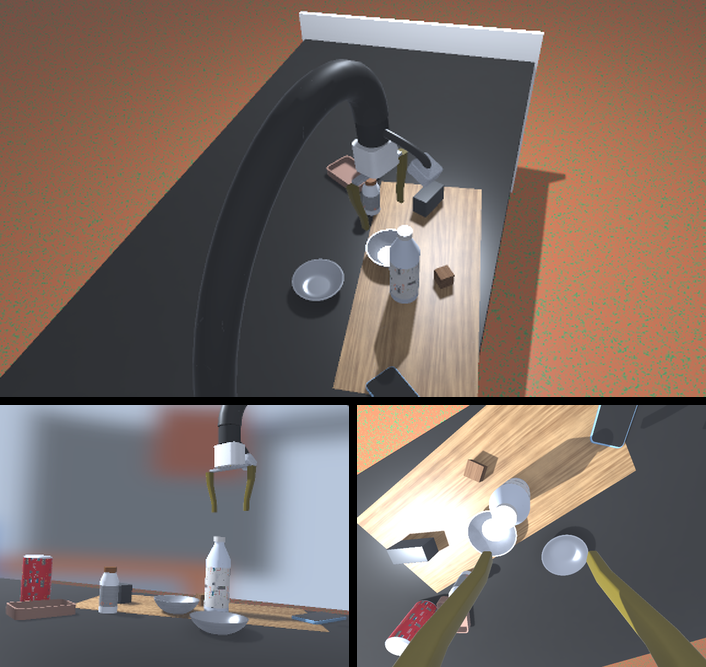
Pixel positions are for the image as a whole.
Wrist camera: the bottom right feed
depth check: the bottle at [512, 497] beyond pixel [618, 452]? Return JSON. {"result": false}
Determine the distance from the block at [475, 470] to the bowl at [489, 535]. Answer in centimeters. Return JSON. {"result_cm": 15.2}
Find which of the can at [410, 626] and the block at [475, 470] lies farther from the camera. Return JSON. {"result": "can"}
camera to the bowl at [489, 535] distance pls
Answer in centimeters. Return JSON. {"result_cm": 41.4}
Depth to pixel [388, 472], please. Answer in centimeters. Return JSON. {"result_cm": 35.9}
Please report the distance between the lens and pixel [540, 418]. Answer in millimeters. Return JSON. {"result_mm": 323}
